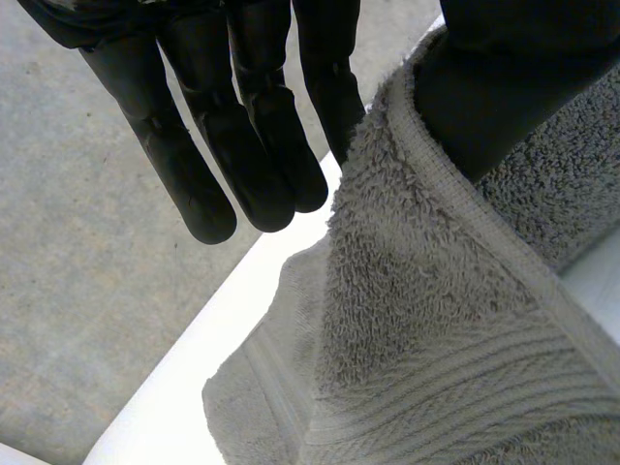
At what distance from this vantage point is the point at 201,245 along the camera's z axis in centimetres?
63.1

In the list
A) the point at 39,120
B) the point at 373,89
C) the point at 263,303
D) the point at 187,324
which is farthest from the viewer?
the point at 373,89

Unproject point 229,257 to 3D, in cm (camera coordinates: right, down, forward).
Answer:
(-14.0, 3.7, 65.1)

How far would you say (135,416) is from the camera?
0.525m

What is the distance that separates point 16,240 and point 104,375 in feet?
0.772

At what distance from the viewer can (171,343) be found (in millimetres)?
621

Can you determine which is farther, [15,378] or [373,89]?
[373,89]

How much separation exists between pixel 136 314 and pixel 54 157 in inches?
10.22

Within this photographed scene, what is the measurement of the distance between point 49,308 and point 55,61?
353 mm

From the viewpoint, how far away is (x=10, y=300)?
529mm

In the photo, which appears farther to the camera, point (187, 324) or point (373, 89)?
point (373, 89)

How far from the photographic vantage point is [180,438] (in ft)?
1.226

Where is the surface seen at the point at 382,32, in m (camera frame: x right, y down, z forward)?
(0.140, -0.401, 0.745)

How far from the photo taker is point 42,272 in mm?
542

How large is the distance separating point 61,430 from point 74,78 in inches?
20.48

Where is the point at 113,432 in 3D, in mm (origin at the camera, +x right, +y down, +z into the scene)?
(-287, 287, 548)

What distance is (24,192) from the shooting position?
527 mm

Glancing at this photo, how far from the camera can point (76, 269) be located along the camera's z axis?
55.9 centimetres

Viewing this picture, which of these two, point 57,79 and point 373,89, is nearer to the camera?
point 57,79

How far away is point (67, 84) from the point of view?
1.769 ft

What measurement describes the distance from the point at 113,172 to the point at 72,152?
0.060 meters

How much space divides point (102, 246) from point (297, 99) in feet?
1.338

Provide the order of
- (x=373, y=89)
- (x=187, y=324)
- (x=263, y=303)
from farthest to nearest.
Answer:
1. (x=373, y=89)
2. (x=187, y=324)
3. (x=263, y=303)
